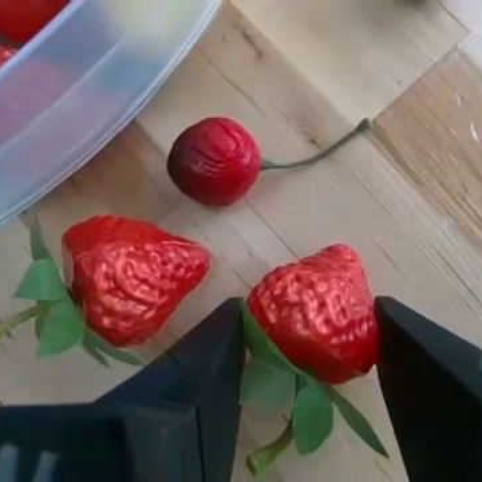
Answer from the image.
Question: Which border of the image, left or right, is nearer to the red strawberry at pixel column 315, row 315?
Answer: right

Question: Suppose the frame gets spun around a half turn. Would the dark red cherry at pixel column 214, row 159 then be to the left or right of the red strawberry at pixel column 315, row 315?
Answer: right

